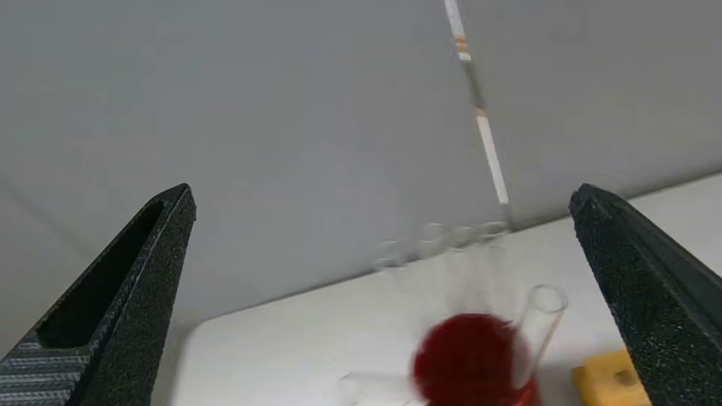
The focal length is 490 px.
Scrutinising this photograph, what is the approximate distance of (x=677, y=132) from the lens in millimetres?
431

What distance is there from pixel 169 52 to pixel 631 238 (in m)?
0.346

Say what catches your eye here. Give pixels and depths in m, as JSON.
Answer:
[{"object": "red cup", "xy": [480, 391], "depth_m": 0.356}]

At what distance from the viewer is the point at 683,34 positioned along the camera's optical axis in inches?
14.65

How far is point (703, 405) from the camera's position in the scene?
0.253ft

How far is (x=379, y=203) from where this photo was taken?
18.54 inches

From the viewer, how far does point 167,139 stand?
16.07 inches

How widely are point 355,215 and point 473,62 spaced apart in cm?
18.2

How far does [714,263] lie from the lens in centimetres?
40.0

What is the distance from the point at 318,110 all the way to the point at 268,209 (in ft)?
0.400

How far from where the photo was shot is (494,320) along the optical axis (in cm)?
34.1

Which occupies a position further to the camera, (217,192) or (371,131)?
(217,192)

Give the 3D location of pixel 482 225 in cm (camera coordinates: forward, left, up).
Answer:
(49.9, -12.3, -2.3)

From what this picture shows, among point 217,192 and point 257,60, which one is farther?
point 217,192

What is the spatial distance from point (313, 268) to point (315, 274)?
0.011 meters

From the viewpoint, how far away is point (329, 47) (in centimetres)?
36.5

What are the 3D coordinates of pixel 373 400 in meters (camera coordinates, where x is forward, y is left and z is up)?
(0.431, -0.011, -0.177)
